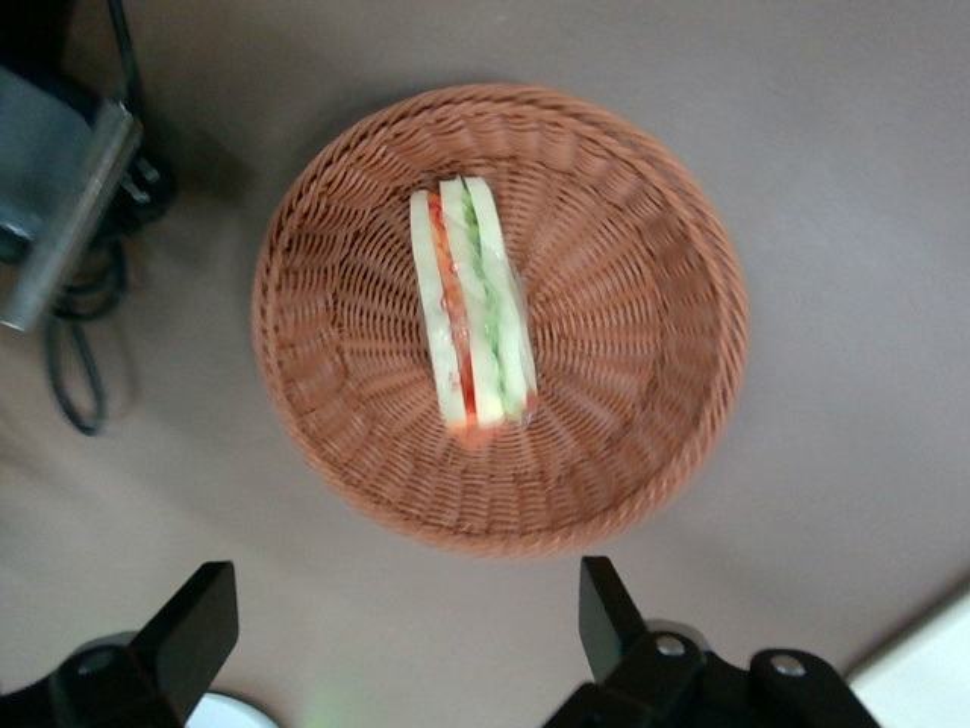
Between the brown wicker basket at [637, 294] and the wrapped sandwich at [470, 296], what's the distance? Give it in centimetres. approx. 12.1 centimeters
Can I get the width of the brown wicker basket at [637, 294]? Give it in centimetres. approx. 28.5 centimeters
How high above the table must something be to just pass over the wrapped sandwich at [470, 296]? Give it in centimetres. approx. 13.2 centimeters
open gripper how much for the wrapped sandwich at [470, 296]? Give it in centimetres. approx. 5.1 centimeters
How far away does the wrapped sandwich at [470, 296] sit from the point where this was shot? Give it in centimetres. approx. 30.3 centimeters
